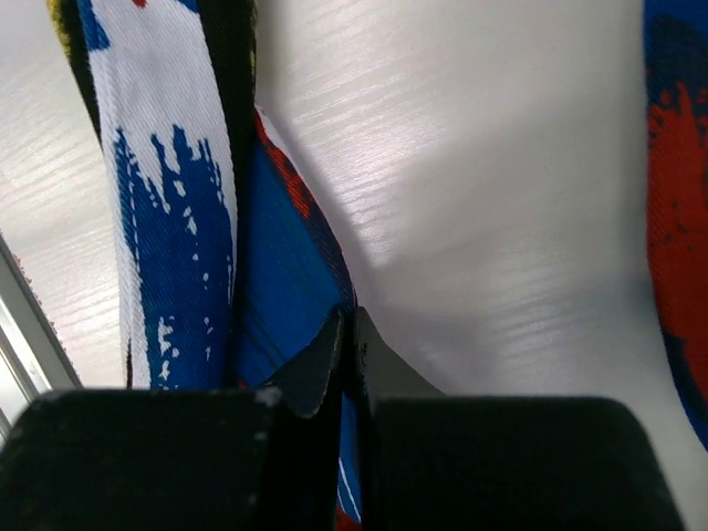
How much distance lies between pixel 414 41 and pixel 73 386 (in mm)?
212

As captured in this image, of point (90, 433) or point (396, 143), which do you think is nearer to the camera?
point (90, 433)

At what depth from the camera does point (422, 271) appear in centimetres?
14.7

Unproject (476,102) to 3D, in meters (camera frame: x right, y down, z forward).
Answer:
(0.036, -0.048, 0.128)

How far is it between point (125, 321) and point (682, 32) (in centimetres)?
16.6

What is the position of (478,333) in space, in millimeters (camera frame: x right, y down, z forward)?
(42, 23, 148)

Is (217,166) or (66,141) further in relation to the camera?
(66,141)

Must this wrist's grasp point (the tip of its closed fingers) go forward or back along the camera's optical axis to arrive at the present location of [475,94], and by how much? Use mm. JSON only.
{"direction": "back", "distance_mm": 22}

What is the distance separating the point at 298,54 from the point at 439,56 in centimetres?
4.5

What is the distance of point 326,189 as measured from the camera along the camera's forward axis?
0.483ft

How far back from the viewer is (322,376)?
0.284 ft

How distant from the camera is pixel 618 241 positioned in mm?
129

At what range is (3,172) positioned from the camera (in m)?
0.18

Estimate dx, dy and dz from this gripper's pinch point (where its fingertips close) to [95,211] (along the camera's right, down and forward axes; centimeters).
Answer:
(-10.2, -4.0, 2.5)

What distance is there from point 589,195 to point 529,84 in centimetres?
3.7

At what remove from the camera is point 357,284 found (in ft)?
0.50

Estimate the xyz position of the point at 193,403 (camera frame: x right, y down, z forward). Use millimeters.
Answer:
(-13, 11, 34)

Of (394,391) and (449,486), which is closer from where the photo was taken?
(449,486)

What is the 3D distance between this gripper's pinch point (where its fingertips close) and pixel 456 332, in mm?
38

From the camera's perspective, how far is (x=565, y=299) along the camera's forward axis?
13.7cm

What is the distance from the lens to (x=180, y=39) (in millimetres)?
116

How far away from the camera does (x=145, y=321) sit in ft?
0.43

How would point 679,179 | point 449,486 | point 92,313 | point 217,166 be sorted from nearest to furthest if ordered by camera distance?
point 449,486, point 679,179, point 217,166, point 92,313

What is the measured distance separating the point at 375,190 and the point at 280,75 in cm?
4.9

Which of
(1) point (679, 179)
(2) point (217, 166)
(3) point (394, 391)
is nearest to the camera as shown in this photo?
(3) point (394, 391)

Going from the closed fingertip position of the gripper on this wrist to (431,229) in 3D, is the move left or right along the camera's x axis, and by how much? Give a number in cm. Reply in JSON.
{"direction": "right", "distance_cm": 2.8}

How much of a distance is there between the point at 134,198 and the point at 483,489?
0.12 meters
